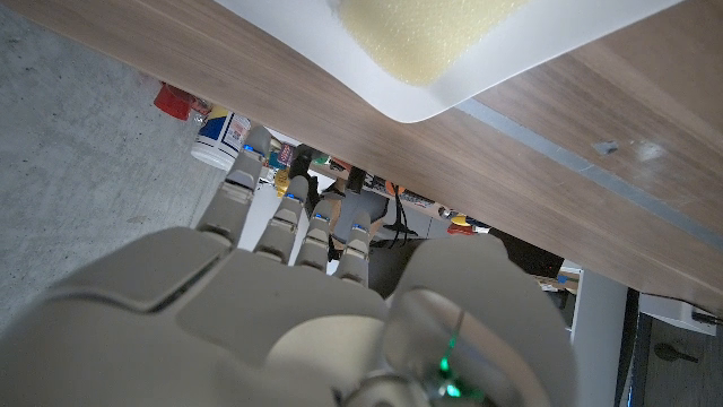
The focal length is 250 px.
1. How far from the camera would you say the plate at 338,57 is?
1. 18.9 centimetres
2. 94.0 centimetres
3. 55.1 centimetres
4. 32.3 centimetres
1.
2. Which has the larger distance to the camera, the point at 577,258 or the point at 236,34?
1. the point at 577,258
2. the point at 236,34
1.
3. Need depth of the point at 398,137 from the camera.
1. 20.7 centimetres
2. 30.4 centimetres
2.
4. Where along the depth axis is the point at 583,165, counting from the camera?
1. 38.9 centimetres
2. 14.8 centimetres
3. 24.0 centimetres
3.
